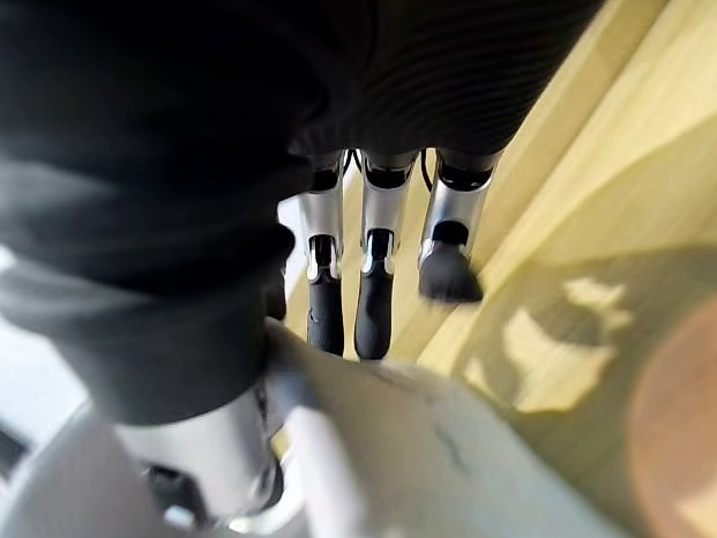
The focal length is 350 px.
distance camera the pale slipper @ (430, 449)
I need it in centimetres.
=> The pale slipper @ (430, 449) lies at roughly 7.6 centimetres from the camera.
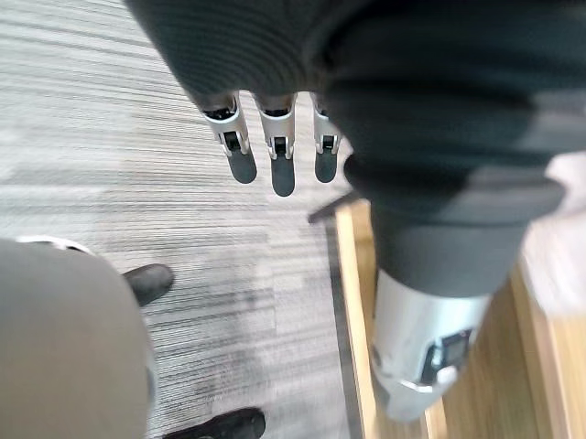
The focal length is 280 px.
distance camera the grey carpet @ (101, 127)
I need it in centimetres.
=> The grey carpet @ (101, 127) lies at roughly 50.1 centimetres from the camera.
